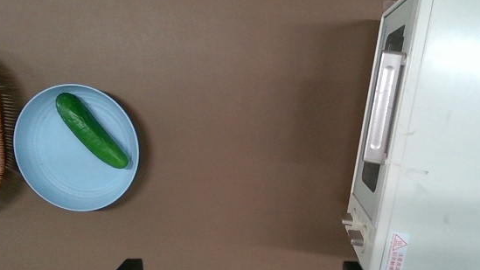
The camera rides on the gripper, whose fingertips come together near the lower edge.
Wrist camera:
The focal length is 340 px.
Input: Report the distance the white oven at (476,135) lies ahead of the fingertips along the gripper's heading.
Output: 0.231 metres ahead.
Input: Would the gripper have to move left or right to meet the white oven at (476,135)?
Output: I'm going with right.
